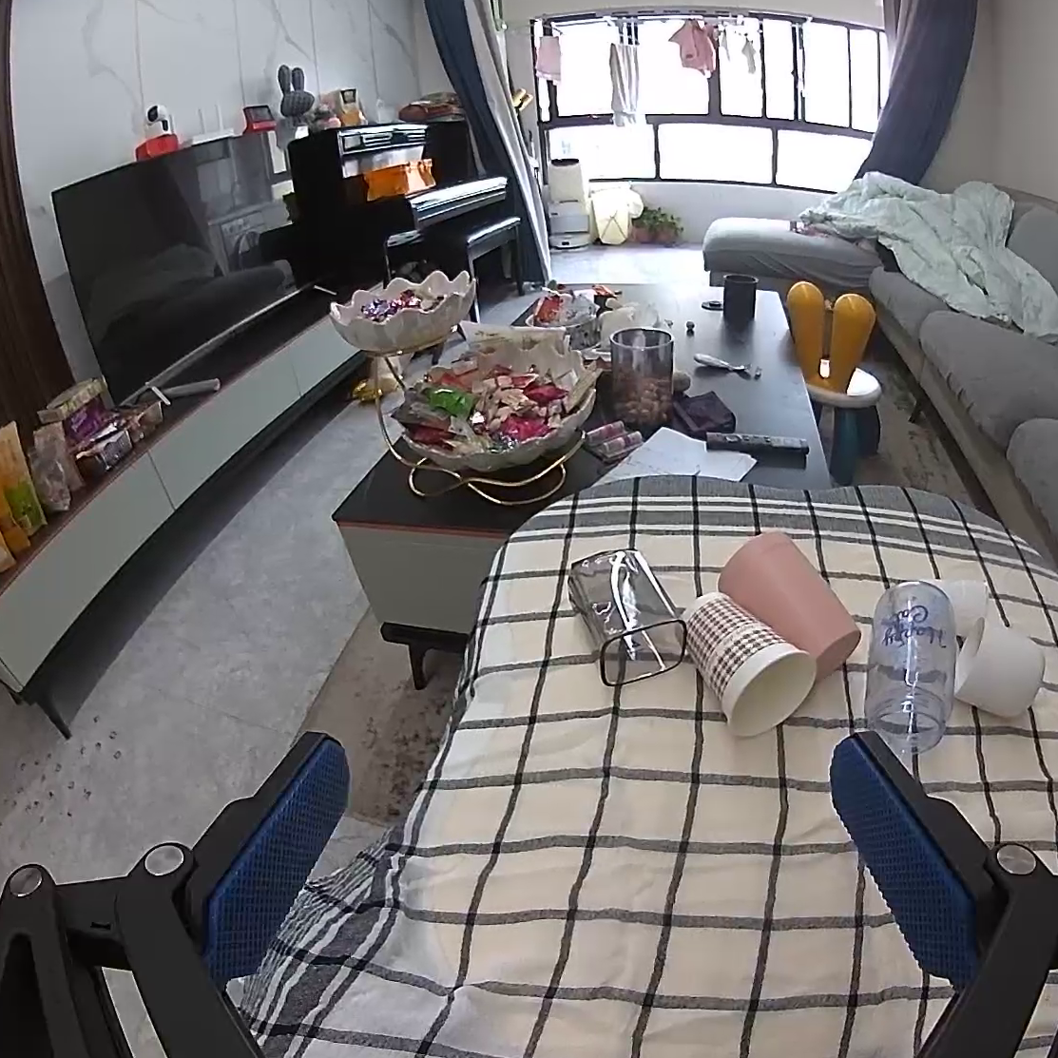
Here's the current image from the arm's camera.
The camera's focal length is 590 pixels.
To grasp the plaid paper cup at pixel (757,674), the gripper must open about 58 mm.
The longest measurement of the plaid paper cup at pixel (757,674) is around 104 mm.
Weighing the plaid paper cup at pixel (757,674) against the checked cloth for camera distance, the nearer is the checked cloth.
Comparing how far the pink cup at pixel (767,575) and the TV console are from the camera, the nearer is the pink cup.
